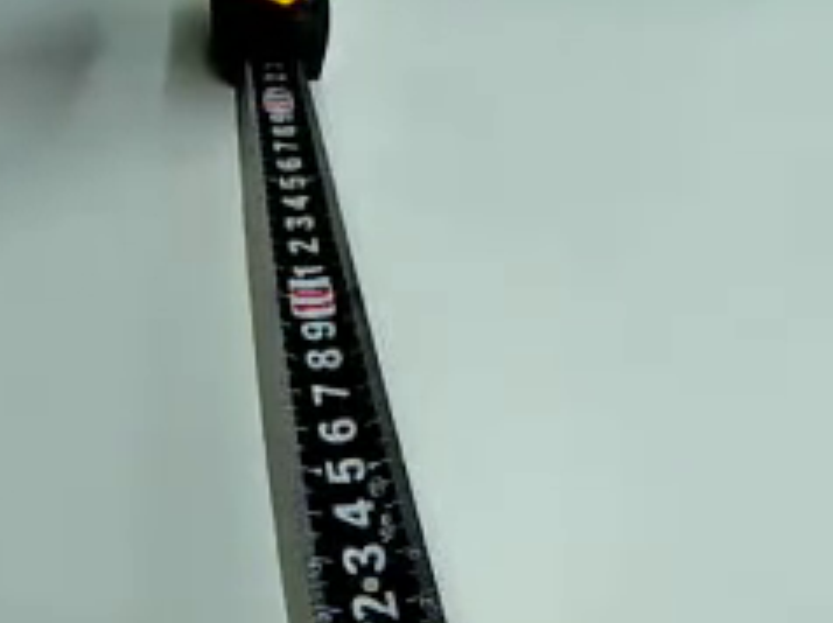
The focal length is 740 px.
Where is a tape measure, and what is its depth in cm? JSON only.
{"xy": [348, 526], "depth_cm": 13.4}
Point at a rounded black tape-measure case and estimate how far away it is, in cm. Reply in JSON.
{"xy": [257, 26], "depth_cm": 25.8}
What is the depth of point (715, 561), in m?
0.148
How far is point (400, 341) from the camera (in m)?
0.186
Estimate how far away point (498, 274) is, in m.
0.206
